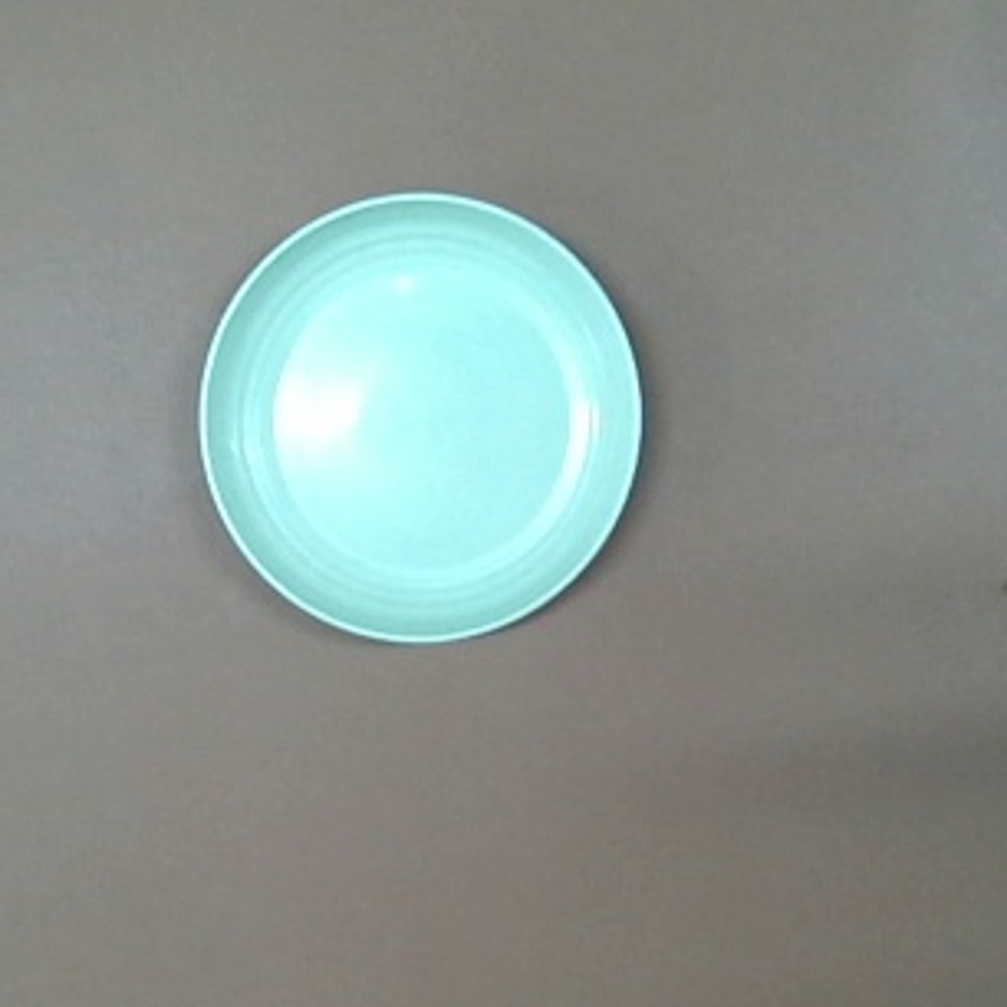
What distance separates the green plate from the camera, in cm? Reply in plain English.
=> Close to 59.3cm.
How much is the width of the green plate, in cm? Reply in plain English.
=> The green plate: about 19.8cm.
